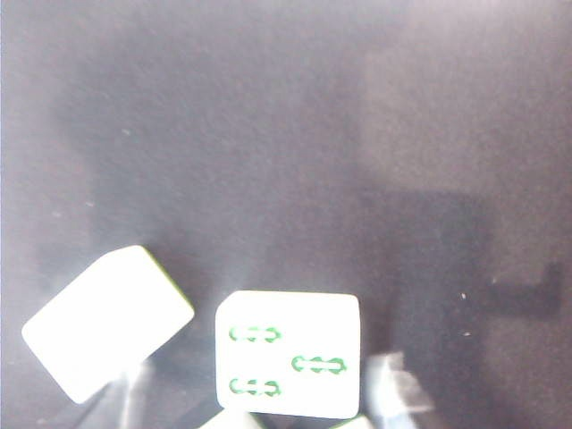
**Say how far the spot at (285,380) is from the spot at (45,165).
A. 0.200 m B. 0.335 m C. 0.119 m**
C.

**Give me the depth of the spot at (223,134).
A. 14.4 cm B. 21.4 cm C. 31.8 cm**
A.

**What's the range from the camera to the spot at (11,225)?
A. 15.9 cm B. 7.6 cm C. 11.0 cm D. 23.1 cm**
A.

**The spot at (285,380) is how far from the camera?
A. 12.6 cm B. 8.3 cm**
A.

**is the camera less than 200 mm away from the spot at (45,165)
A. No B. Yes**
B.

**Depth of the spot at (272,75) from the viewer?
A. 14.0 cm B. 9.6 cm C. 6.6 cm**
A.

